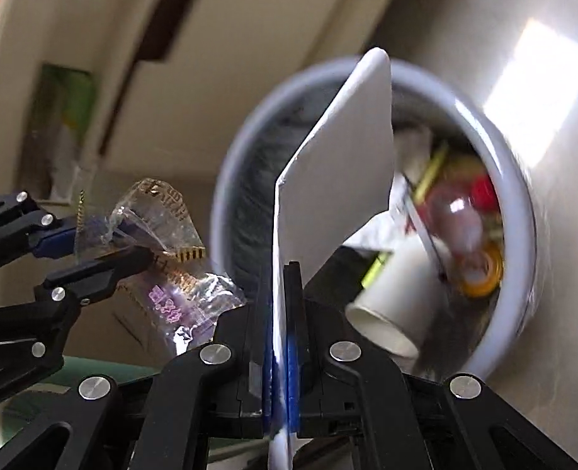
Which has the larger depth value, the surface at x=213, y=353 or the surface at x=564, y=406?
surface at x=564, y=406
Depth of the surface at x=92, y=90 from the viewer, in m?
0.302
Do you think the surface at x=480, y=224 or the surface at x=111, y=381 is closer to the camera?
surface at x=111, y=381
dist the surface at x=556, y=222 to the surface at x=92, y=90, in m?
0.484
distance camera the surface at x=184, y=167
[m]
0.426
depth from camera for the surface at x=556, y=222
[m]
0.343
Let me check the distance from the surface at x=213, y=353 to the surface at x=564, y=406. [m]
0.451
